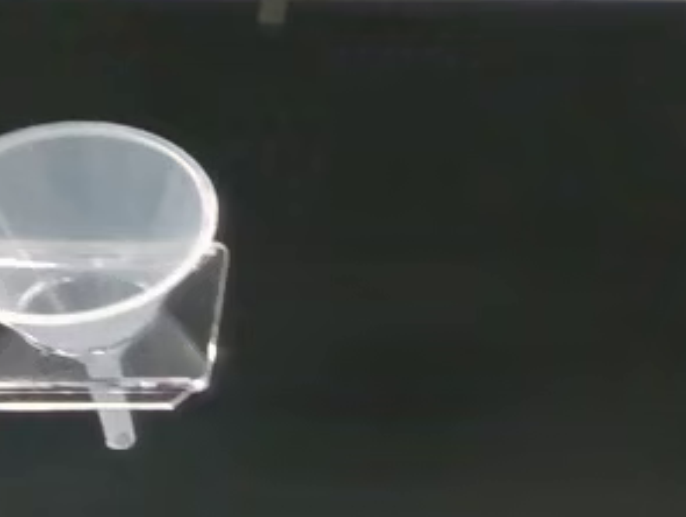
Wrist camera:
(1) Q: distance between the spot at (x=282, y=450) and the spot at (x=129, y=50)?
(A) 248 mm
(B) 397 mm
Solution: B
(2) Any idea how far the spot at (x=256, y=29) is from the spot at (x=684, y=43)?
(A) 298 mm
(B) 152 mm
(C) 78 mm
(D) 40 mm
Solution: A
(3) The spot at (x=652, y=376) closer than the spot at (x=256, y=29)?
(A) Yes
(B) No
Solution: A
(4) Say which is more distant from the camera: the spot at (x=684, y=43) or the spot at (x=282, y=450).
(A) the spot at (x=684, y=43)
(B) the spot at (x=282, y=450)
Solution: A
